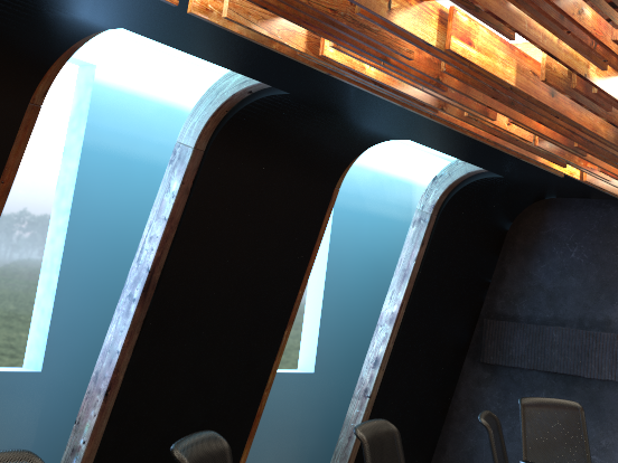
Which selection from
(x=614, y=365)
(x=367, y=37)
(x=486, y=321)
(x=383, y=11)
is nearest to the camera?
(x=383, y=11)

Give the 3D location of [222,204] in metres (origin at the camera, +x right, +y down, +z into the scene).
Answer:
(-0.60, -0.20, 6.99)

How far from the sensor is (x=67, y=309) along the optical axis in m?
7.43

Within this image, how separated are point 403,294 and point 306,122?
2846mm

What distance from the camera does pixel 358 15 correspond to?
3971mm

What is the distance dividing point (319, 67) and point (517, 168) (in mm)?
3793

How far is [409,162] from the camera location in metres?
11.2

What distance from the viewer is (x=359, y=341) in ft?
34.8

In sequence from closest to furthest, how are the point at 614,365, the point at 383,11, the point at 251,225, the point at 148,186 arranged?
the point at 383,11 < the point at 251,225 < the point at 148,186 < the point at 614,365

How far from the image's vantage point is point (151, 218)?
6.77 metres

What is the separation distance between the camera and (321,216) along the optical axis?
793 centimetres

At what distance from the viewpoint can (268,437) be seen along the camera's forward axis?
9439 mm

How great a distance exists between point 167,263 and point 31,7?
2327 millimetres

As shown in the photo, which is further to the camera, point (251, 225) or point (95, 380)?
point (251, 225)

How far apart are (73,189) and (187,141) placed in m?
1.18

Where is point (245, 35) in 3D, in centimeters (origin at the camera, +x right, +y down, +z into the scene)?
(-30, -91, 453)

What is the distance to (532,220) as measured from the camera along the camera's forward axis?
10444 mm

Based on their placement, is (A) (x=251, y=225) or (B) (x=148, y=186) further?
(B) (x=148, y=186)

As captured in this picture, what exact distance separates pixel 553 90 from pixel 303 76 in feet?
4.84

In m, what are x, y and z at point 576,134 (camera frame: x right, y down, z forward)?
(1.65, -0.59, 5.98)

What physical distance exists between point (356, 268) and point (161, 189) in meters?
4.06

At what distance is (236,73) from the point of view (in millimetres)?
6496

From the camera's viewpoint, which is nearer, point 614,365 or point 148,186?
point 148,186
